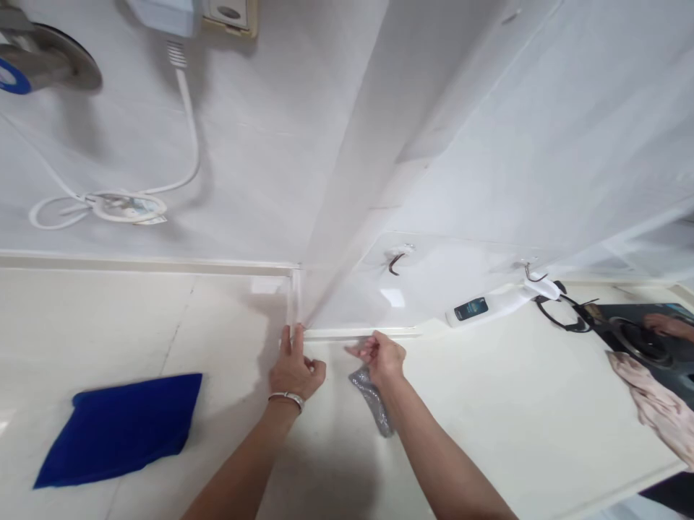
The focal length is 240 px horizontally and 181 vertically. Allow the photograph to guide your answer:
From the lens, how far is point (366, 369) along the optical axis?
0.462m

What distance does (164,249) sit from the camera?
44.7 centimetres

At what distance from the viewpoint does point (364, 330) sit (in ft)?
1.577

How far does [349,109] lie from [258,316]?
485 mm

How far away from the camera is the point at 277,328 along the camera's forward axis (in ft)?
1.579

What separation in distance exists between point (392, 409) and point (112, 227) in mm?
593

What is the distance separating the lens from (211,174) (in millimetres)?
314

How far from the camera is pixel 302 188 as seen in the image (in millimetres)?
364

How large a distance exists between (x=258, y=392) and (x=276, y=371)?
57mm

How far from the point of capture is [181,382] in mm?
378

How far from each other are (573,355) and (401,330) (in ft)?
1.860

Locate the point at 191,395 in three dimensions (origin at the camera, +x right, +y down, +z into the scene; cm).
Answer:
(-24.3, 28.0, 36.8)

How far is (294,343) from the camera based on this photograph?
16.68 inches

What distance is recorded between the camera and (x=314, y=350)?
0.479 meters

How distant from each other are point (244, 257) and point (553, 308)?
0.996m

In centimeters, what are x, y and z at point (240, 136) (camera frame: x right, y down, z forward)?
(-12.4, -19.0, 27.4)

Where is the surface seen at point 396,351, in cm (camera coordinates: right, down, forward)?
(9.0, 21.8, 42.6)
